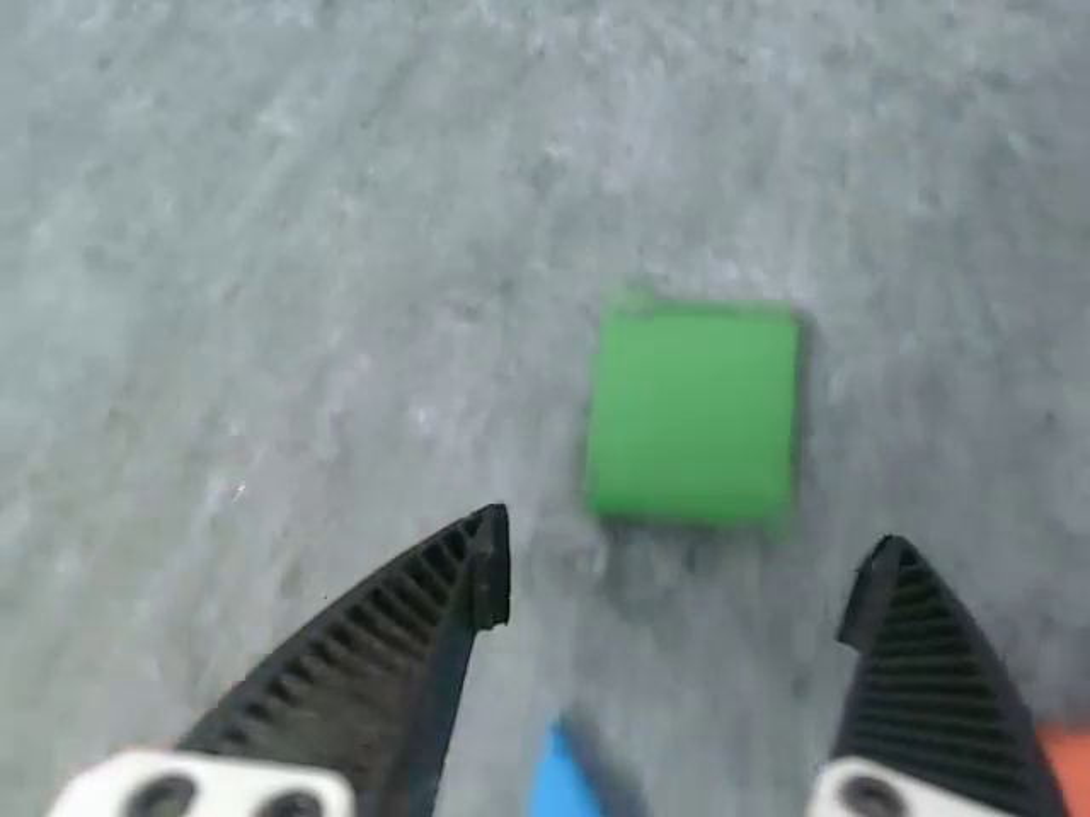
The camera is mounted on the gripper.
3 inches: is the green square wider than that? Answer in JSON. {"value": false}
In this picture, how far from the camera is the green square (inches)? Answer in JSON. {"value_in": 5.5}
